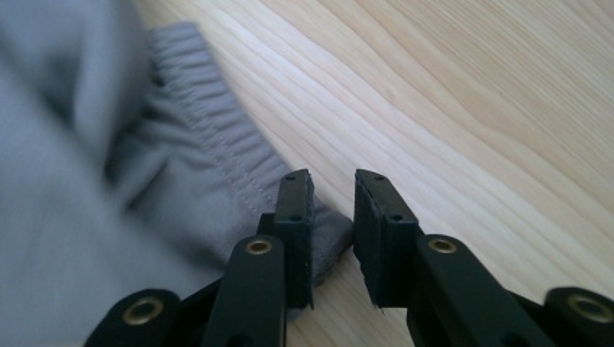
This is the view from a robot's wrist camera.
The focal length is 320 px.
What distance is there between the cuff located at (216,151) and the surface at (74,42)?
Answer:
0.059 m
Depth estimate for the surface at (144,80), please.
Answer:
0.109 m
does the surface at (307,122) sit closer to the lens than the cuff located at (216,151) does
Answer:
No
How far is the surface at (410,232) from me, looking through this camera?
Answer:
0.071 m
From the camera, how far is the surface at (135,42)?
Answer:
0.107 m
Depth to the surface at (513,159), please.
Answer:
0.139 m
Is the camera more than 0.2 m away from the surface at (419,314)?
Answer:
No
